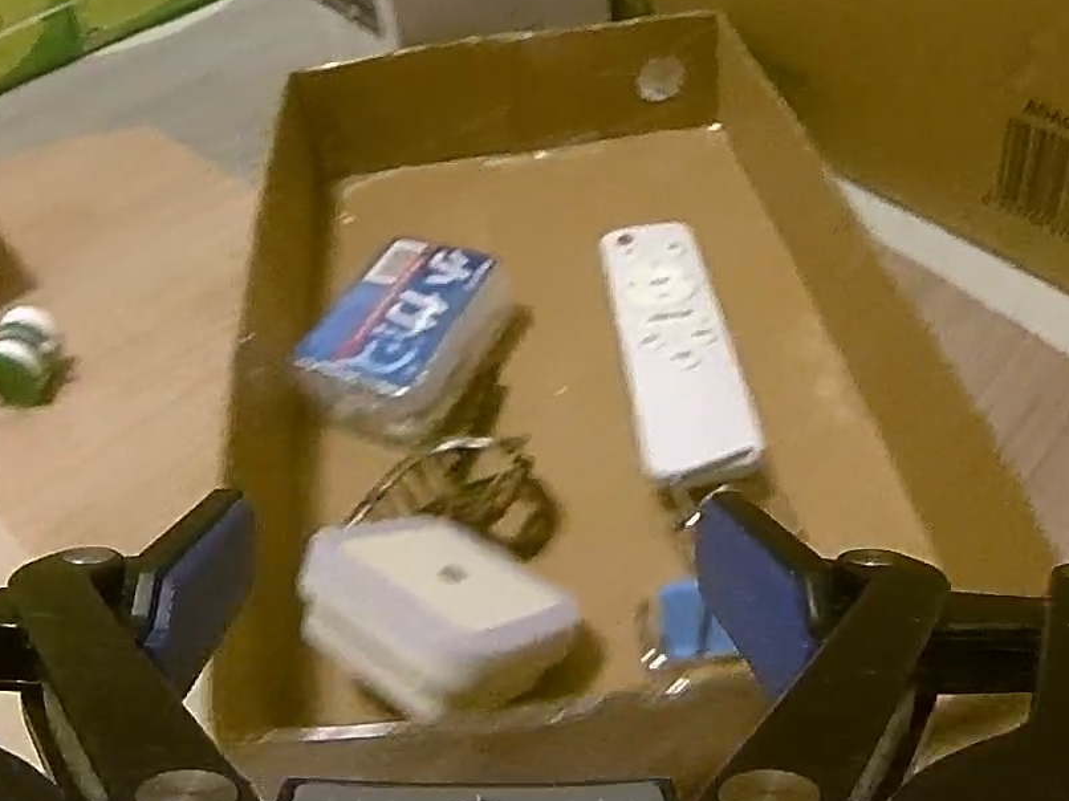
### Suppose a light puff of air blows the white remote slightly toward the camera's left. Do the white remote and the blue pack end up further apart or closer together?
closer together

### Does a push to the right in the image carry the white remote away from or toward the blue pack?
away from

